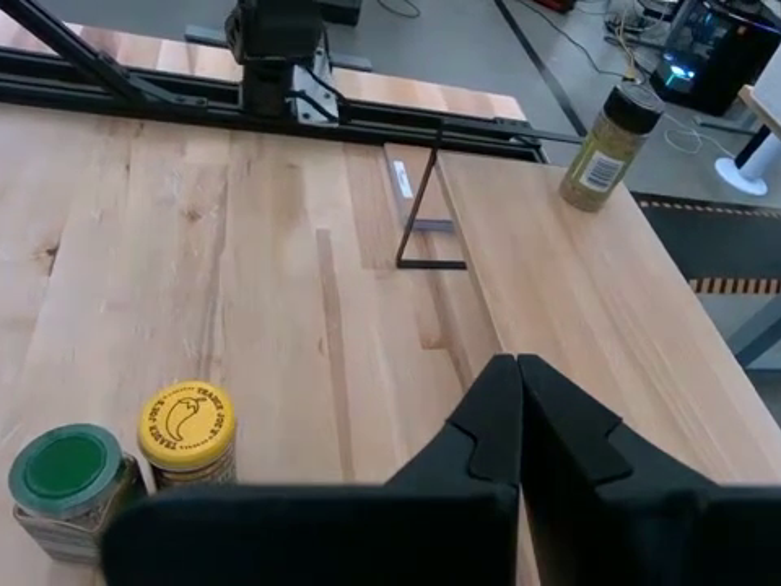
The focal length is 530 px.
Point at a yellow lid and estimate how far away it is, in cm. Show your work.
Position in the image: (187, 422)
Edge pixels: (187, 381), (187, 469)
Size in pixels = 469 - 381 = 88 px
Physical size ~ 5.0 cm
Depth = focal length * physical size / size in pixels = 530 * 5.0 / 88 = 30.1 cm
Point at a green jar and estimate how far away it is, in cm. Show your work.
Position in the image: (75, 481)
Edge pixels: (31, 535), (119, 446)
Size in pixels = sqrt((119 - 31)**2 + (535 - 446)**2) = 125 px
Physical size ~ 6.1 cm
Depth = focal length * physical size / size in pixels = 530 * 6.1 / 125 = 25.9 cm
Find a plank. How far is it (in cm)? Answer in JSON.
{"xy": [589, 300], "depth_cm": 40.2}
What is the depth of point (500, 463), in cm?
6.2
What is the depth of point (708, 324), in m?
0.425
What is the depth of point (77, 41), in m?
0.530
